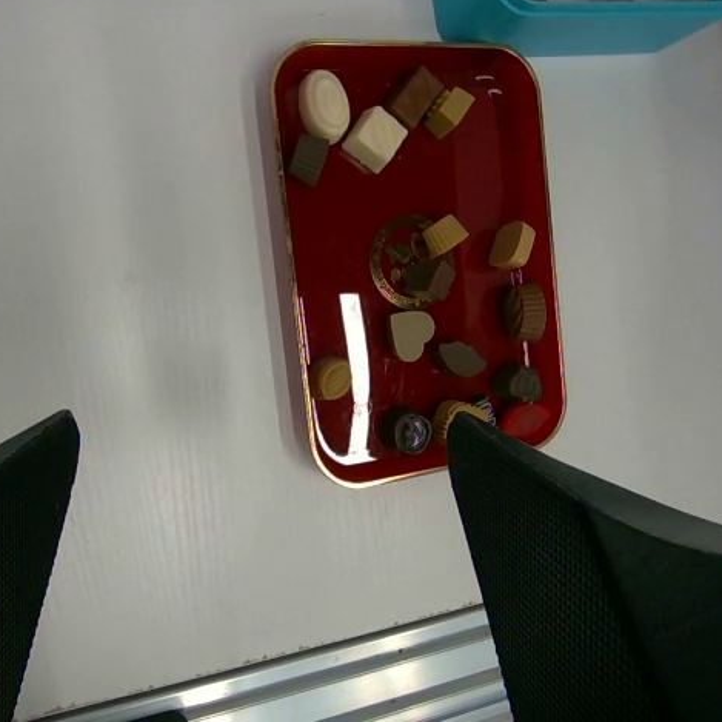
### How far must I translate sideways so my jaws align with the red tray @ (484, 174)?
5 inches right.

### which way to nudge the arm for the blue box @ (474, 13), left or right
Right.

### Given the gripper's current pointing direction, how far ahead of the fingertips is the blue box?
11 inches.

### How far is it, along the gripper's heading, from the fingertips to the red tray?
9 inches.

